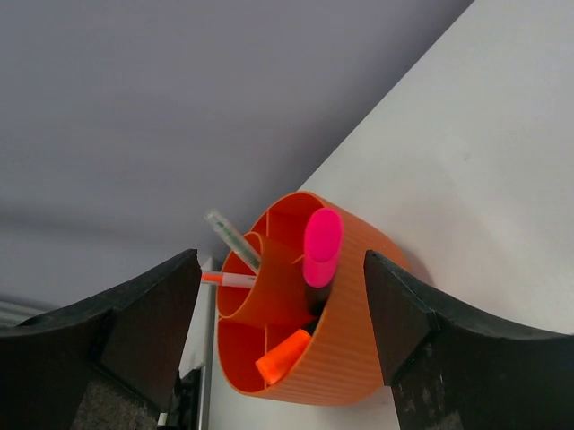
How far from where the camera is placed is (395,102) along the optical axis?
0.375 metres

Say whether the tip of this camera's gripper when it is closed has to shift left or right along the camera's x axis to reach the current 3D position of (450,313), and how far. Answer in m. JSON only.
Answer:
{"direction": "right", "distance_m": 0.042}

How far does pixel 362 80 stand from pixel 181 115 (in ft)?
0.754

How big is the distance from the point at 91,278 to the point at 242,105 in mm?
444

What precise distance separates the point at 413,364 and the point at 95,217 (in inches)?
22.31

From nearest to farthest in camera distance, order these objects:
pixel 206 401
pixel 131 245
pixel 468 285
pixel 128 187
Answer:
1. pixel 468 285
2. pixel 206 401
3. pixel 128 187
4. pixel 131 245

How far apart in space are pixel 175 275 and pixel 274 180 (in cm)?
41.1

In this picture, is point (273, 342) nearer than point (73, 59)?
Yes

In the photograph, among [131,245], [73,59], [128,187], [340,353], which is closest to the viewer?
[340,353]

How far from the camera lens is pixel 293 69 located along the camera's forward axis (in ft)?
1.362

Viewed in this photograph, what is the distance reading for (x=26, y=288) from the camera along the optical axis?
0.637 metres

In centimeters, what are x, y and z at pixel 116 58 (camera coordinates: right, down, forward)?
(-20.0, -17.2, 38.9)

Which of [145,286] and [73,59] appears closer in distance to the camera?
[145,286]

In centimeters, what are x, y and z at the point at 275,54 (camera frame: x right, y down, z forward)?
(-2.2, -18.2, 40.2)

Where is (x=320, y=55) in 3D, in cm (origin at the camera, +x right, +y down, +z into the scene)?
(3.0, -18.2, 40.7)

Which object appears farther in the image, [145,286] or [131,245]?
[131,245]

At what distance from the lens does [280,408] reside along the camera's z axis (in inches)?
12.94

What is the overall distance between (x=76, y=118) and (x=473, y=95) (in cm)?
44.2

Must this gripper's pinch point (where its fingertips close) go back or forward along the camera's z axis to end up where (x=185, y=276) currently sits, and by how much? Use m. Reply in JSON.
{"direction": "back", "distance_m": 0.021}

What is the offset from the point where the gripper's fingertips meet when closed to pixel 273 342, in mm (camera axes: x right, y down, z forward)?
(-8, 66, 80)

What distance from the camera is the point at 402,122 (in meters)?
0.353

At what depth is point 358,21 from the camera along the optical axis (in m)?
0.385

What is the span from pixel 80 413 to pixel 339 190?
0.346 meters

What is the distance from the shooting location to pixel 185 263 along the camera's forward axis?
128mm

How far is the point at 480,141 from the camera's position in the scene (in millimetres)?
267

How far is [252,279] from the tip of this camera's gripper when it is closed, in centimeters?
12.4

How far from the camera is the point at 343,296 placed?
0.202m
